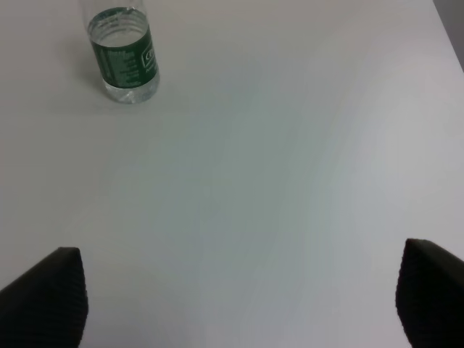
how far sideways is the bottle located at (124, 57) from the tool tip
left 10.4cm
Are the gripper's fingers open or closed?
They are open, spread wide apart.
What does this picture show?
A clear bottle with a green label stands near the top left of a plain, pale surface, with the dark tips of a gripper at the lower left and right edges.
